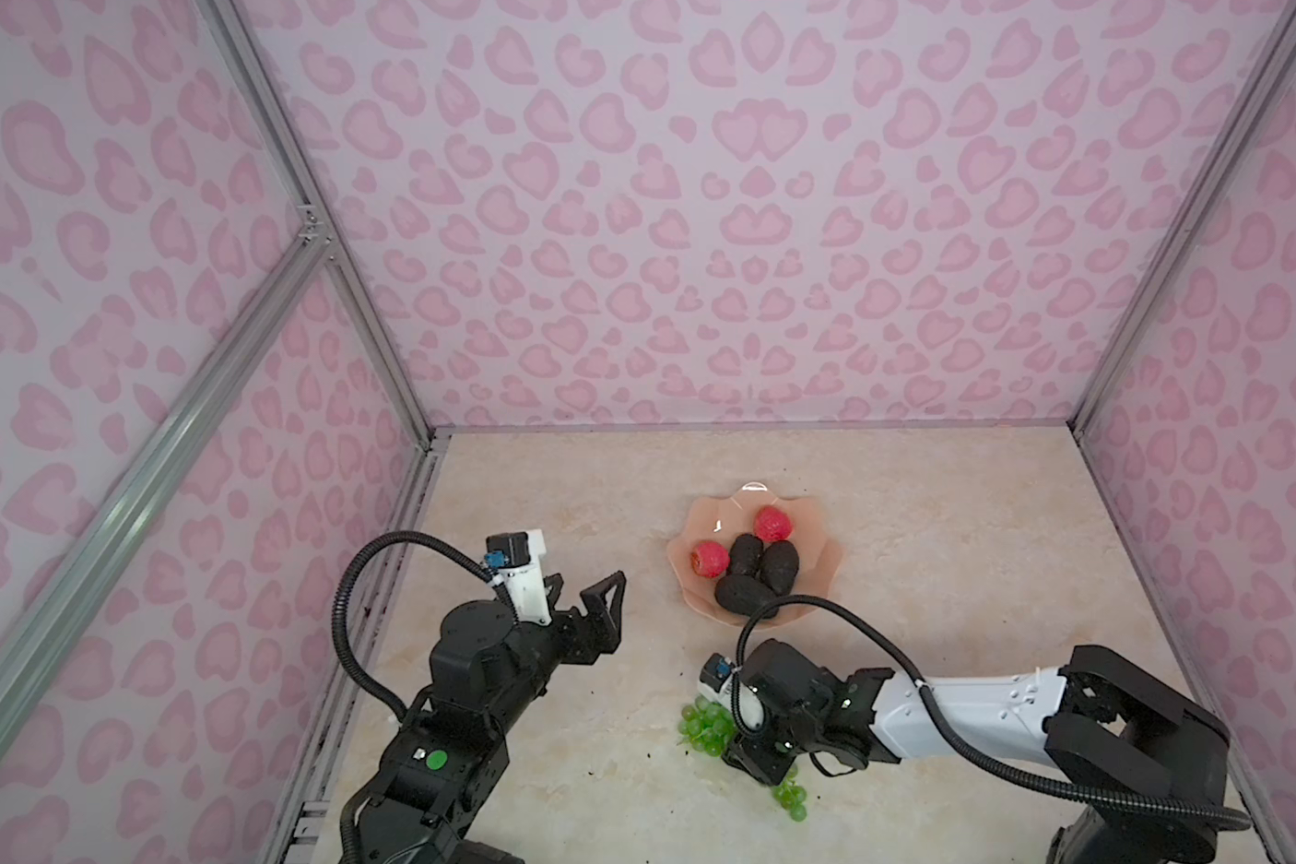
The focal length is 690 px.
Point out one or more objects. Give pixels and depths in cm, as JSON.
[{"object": "diagonal aluminium frame bar", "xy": [31, 662], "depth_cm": 52.9}]
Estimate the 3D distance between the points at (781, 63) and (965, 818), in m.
0.934
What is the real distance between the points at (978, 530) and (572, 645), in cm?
70.6
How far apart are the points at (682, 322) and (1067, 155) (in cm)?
58.1
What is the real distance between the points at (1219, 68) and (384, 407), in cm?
126.9
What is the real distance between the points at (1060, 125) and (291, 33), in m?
0.934
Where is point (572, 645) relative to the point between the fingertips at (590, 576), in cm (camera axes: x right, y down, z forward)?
0.0, 5.4, -9.1
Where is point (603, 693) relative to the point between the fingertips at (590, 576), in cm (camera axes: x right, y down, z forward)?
-1.3, 17.9, 16.8
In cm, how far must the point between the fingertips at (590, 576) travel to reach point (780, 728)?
26.4
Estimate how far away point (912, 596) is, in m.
1.016
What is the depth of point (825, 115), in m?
0.877
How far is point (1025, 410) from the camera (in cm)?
125.5
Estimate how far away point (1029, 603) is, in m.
1.005
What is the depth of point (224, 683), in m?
0.796
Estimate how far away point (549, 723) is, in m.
0.892
